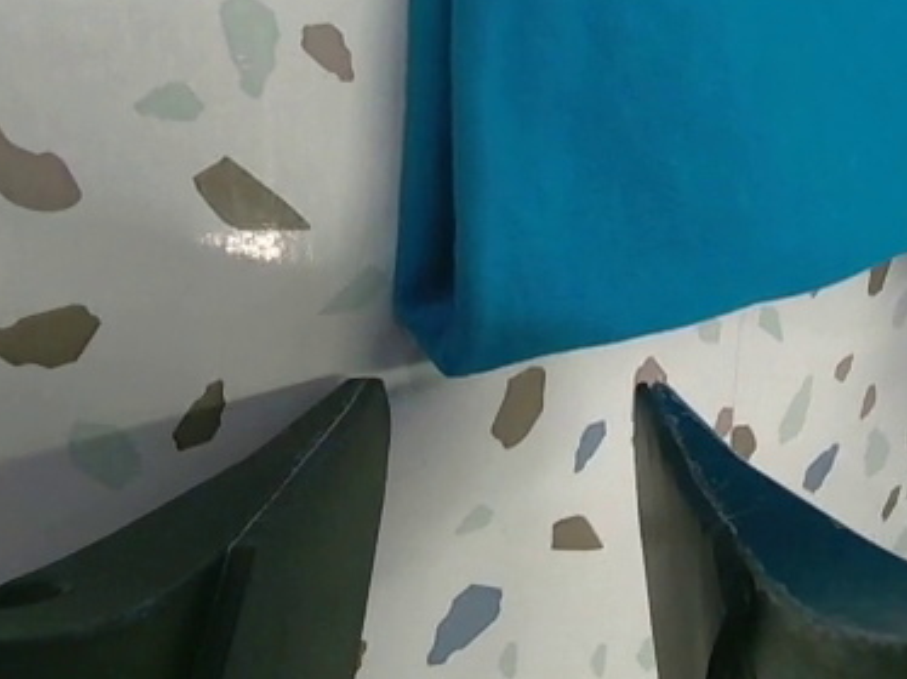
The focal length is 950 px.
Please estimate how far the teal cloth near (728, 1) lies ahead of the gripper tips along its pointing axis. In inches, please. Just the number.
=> 2.4
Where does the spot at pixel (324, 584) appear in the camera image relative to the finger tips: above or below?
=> below
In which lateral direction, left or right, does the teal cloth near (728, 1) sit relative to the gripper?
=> right
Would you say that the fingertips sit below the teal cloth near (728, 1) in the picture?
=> yes
